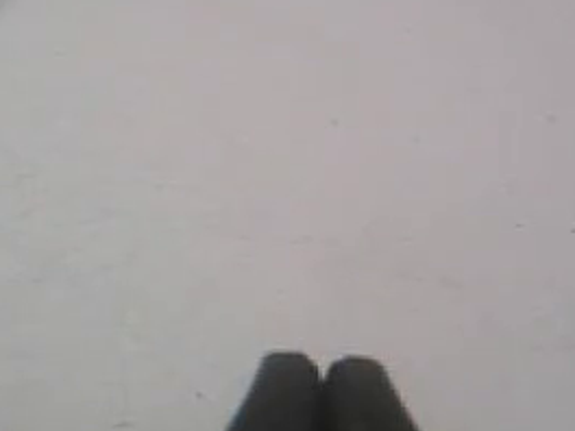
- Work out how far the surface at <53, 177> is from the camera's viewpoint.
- 40.9 centimeters
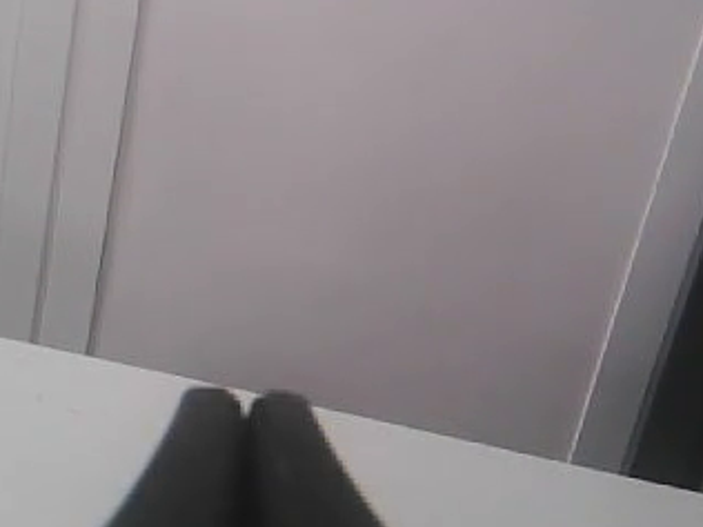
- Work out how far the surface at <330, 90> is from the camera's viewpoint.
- 111.6 centimeters
